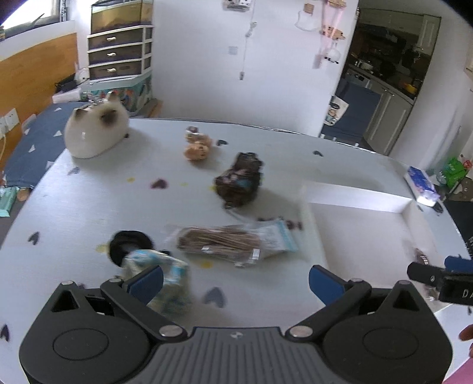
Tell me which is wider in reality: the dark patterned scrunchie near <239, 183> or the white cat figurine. the white cat figurine
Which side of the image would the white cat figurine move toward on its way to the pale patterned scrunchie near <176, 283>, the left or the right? right
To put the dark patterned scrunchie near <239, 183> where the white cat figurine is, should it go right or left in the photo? left
